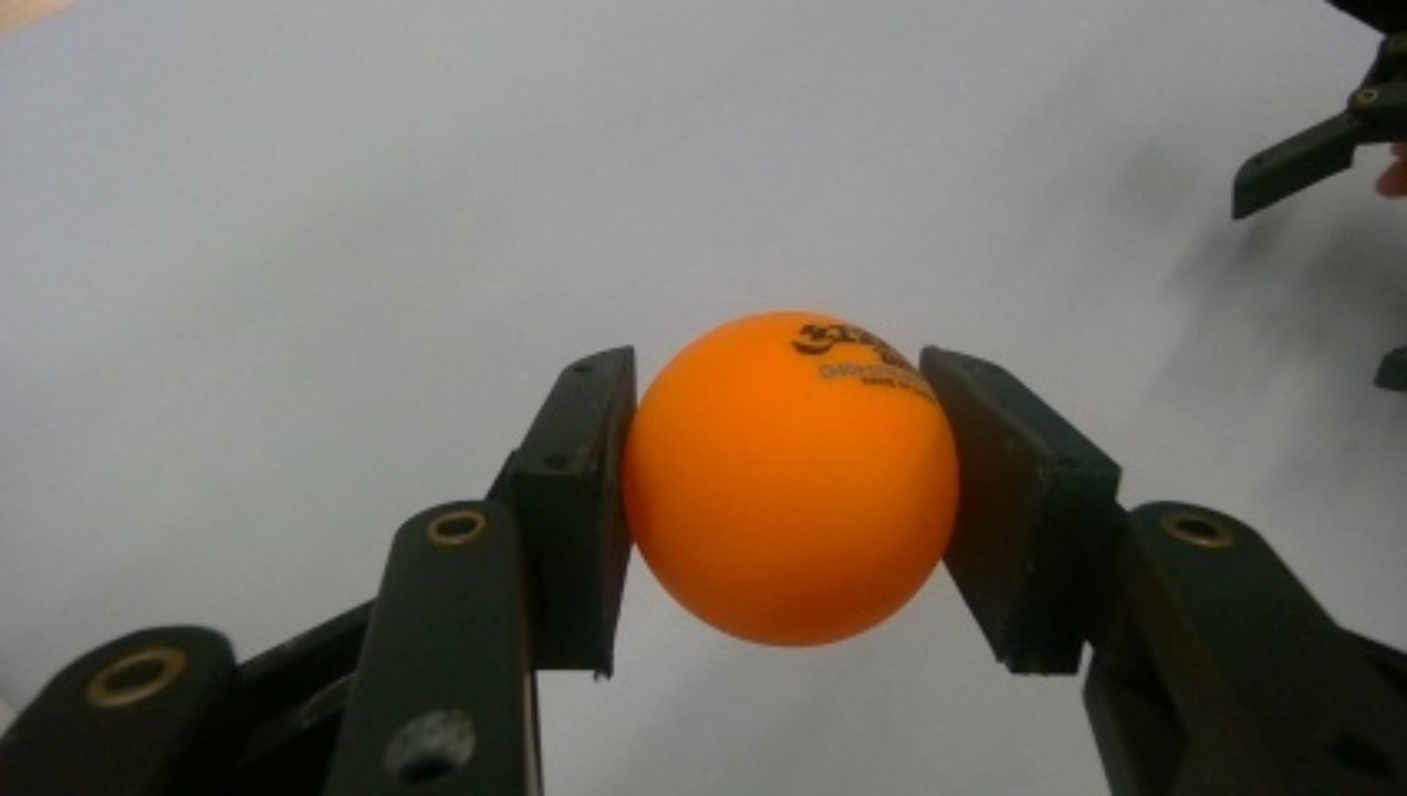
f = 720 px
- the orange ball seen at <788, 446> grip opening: 4.0 cm.
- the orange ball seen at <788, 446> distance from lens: 8.1 cm.
